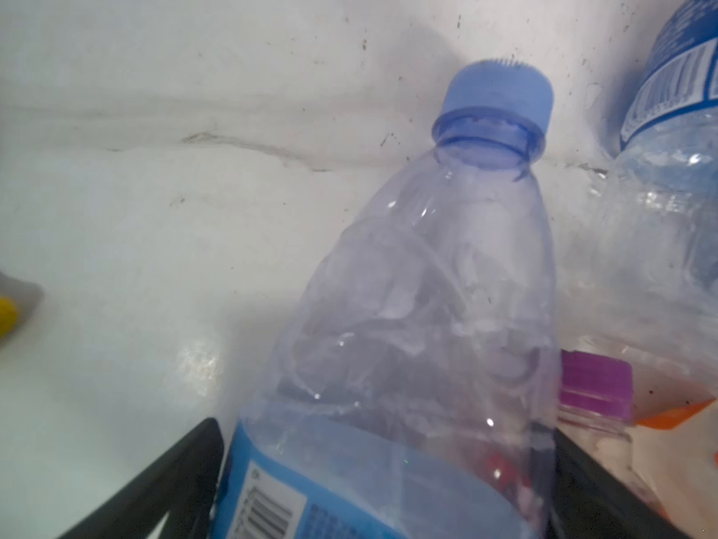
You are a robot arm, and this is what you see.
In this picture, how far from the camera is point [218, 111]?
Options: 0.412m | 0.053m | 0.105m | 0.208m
0.105m

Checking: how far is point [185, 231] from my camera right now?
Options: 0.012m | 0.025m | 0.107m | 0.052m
0.107m

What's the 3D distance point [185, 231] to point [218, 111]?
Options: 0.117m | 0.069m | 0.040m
0.040m

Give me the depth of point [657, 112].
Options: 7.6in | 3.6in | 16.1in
3.6in

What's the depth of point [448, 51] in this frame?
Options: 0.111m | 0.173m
0.111m

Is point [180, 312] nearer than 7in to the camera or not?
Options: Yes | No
Yes

